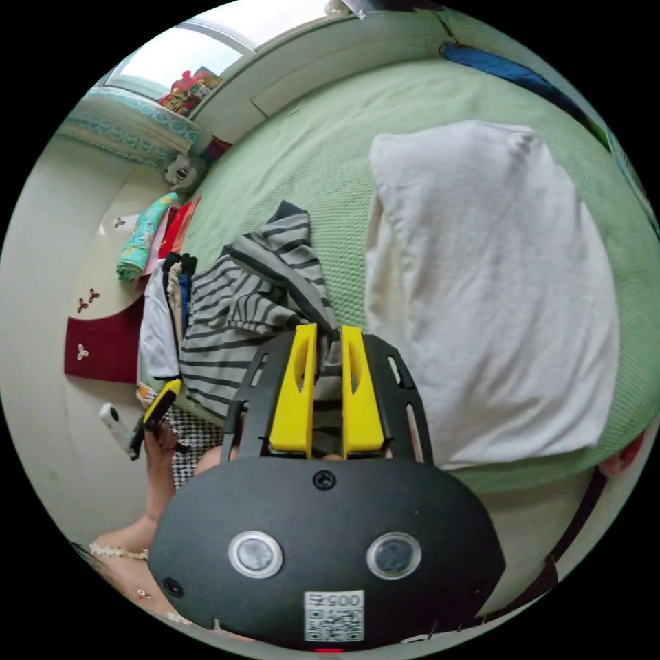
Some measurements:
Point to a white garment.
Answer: <495, 289>
